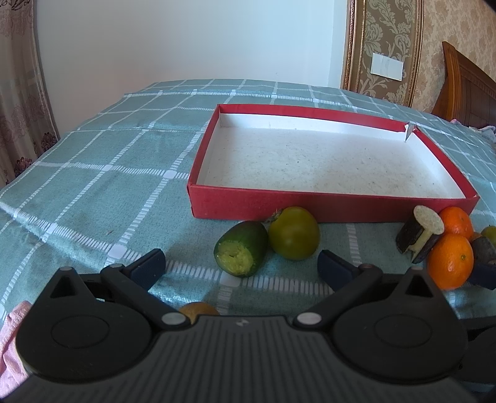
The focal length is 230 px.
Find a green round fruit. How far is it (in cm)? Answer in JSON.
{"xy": [295, 232], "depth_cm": 14.0}
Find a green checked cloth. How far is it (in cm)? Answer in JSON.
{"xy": [105, 197], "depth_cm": 20.4}
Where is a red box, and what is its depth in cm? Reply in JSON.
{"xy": [360, 171], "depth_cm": 24.0}
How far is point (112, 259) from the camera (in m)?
0.149
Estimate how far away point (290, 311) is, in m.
0.125
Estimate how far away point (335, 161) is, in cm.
25.1
